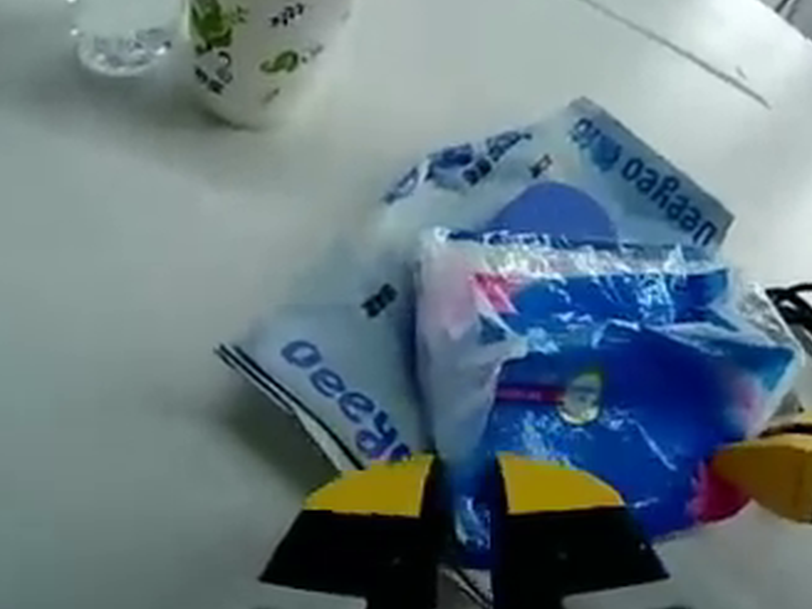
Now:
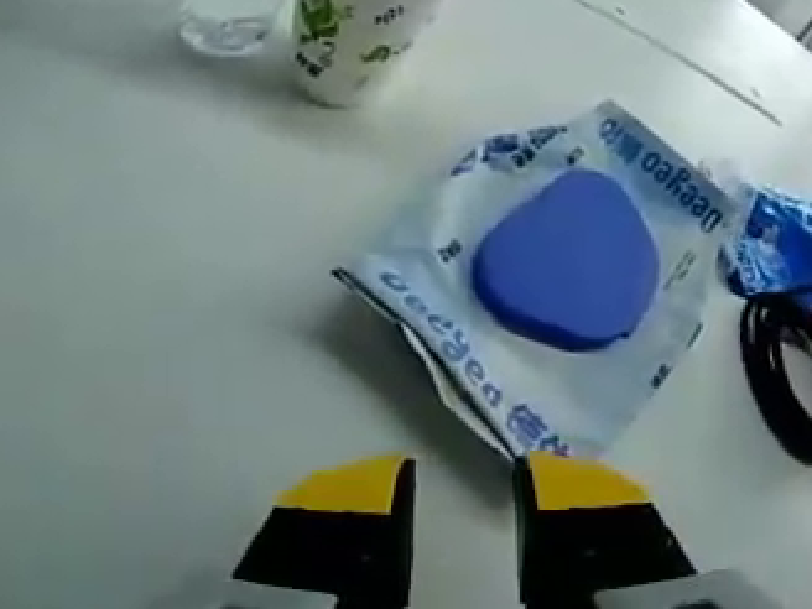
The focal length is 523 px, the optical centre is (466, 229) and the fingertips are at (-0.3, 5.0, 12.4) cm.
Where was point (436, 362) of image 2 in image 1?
[348, 458]
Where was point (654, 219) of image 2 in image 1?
[637, 236]
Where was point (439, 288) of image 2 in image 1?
[365, 351]
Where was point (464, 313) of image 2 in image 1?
[395, 380]
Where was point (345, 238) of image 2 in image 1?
[253, 295]
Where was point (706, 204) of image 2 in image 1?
[698, 216]
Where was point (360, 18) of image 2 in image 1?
[254, 21]
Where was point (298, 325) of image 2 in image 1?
[198, 406]
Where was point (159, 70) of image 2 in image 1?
[54, 100]
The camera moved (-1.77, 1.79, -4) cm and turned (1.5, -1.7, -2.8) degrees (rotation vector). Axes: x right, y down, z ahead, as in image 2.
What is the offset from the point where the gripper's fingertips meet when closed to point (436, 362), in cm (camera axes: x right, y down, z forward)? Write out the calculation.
Match in image 1: (348, 458)
Lens distortion: too large to triangulate
Depth ≈ 15.4 cm
Right of the camera = (x − centre x) × depth ÷ focal length = (436 − 466) × 15.4 ÷ 523 = -0.9 cm
Down from the camera = (y − centre y) × depth ÷ focal length = (362 − 229) × 15.4 ÷ 523 = 3.9 cm
Offset = (right, down, depth) − fingertips = (-0.9, 3.9, 15.4) − (-0.3, 5.0, 12.4) = (-0.6, -1.1, 3.0) cm
Between the fingers? no
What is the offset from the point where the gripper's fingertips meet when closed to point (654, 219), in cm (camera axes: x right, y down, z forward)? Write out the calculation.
Match in image 1: (637, 236)
Lens distortion: small
Corrected for the turn = (637, 236) rotated by (-1.5, 1.7, 2.8) degrees = (654, 259)
Disparity in y = 259 − 219 = 40 px
Pixels from centre = 259 − 229 = 30 px
Depth = (focal length × move down − pixels from centre × move ahead) ÷ disparity = (523 × 1.79 − 30 × (-4)) ÷ 40 = (936.17 − (-120)) ÷ 40 = 1056.17 ÷ 40 = 26.4 cm
Right of the camera ≈ 10.0 cm
Down from the camera ≈ -0.5 cm
Offset = (right, down, depth) − fingertips = (10.0, -0.5, 26.4) − (-0.3, 5.0, 12.4) = (10.3, -5.5, 14.0) cm
Between the fingers? no
